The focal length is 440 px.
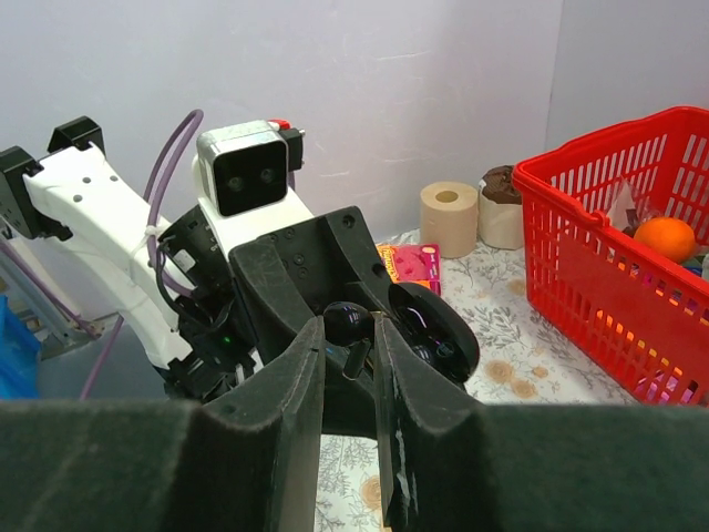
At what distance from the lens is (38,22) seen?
575mm

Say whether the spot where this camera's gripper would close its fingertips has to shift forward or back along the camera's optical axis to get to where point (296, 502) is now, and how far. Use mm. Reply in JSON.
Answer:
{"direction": "back", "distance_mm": 78}

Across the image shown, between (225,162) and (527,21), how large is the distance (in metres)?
0.794

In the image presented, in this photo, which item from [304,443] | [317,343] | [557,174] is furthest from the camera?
[557,174]

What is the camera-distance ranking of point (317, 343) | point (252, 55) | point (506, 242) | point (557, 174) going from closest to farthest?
point (317, 343) → point (557, 174) → point (252, 55) → point (506, 242)

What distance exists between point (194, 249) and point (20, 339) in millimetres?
684

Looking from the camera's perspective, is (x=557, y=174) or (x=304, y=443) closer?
(x=304, y=443)

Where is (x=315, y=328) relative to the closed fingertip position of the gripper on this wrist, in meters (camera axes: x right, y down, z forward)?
(-0.010, -0.002, -0.020)

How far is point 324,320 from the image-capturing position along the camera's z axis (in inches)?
5.57

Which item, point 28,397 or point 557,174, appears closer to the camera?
point 557,174

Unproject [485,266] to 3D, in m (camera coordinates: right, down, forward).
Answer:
(0.238, -0.008, 0.790)

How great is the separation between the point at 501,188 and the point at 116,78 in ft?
2.085

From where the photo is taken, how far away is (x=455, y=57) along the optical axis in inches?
30.69

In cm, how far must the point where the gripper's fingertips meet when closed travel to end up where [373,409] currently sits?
5.0

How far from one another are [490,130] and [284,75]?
43.6 centimetres

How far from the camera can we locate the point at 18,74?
0.598 m

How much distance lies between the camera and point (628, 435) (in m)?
0.033

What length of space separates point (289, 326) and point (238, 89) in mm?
608

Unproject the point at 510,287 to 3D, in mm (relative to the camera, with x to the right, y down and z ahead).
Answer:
(264, 28, 740)

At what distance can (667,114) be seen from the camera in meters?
0.621

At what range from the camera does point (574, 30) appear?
78.2 cm

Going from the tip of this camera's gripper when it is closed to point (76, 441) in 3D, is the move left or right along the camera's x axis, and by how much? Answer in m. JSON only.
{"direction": "left", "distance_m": 0.020}

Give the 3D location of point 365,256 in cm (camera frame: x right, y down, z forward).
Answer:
(0.5, -0.8, 23.3)

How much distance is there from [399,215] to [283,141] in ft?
2.406

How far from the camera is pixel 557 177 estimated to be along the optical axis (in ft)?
1.969

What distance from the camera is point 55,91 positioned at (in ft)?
2.037

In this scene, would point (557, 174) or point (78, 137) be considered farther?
point (557, 174)
